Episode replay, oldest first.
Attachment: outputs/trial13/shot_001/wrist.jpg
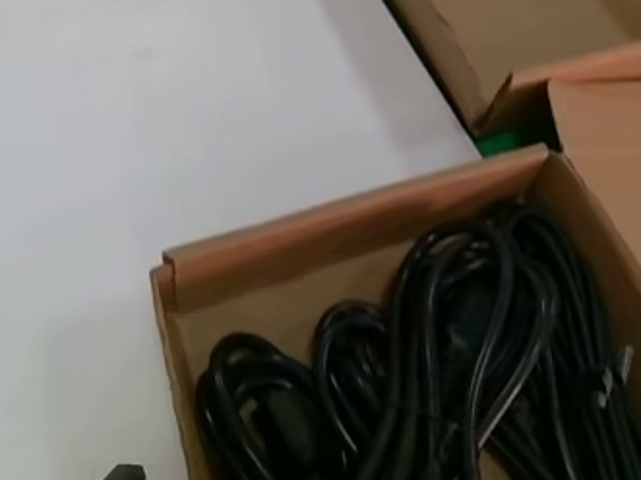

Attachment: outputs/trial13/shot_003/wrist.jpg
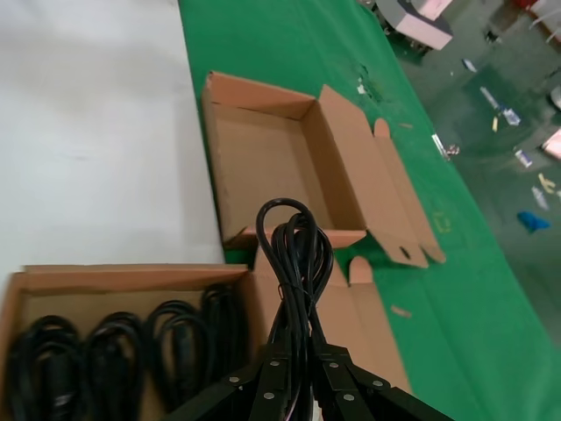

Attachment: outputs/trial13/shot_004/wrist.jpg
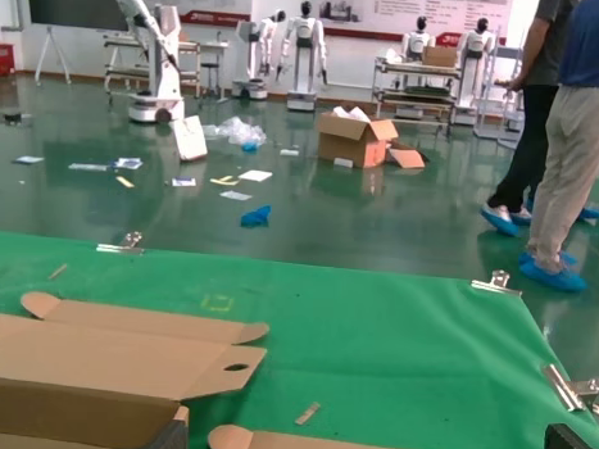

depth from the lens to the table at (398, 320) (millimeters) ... 660
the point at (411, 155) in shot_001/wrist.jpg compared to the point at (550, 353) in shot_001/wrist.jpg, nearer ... point at (550, 353) in shot_001/wrist.jpg
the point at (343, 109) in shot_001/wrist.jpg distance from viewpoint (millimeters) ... 399
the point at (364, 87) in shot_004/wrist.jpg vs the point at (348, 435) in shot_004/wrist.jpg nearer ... point at (348, 435) in shot_004/wrist.jpg
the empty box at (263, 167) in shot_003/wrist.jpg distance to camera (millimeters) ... 490
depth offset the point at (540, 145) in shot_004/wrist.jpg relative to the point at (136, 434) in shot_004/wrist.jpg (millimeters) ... 2366
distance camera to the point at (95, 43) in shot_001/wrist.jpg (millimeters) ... 399
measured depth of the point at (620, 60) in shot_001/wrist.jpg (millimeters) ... 385
